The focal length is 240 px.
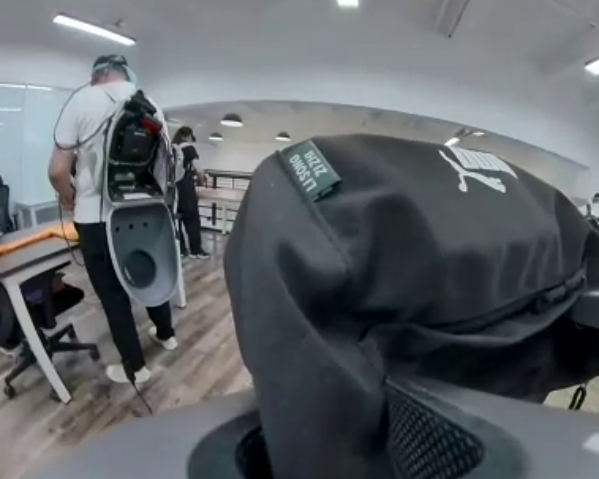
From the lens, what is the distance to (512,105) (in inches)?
88.10

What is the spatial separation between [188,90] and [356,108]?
8.855ft

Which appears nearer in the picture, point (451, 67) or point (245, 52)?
point (451, 67)

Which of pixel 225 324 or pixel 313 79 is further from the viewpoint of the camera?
pixel 313 79

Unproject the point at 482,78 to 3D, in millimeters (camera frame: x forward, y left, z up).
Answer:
(2300, -2306, 2285)

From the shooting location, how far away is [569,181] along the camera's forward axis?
95.85 inches

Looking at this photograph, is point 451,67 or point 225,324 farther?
point 451,67

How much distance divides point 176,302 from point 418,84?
3.656 meters

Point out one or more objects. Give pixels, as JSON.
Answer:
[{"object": "backpack", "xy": [394, 286]}]

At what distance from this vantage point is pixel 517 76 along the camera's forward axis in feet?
6.907

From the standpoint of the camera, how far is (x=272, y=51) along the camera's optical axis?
119.85 inches

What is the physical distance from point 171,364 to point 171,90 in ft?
13.915

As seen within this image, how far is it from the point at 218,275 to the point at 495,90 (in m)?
4.190

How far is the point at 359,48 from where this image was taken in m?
2.711

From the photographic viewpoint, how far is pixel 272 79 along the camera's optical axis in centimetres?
316.2

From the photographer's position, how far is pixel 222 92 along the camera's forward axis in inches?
134.88

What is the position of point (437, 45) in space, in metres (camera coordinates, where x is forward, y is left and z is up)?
(2.390, -1.660, 2.690)

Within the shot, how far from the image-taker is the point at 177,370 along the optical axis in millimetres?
1252
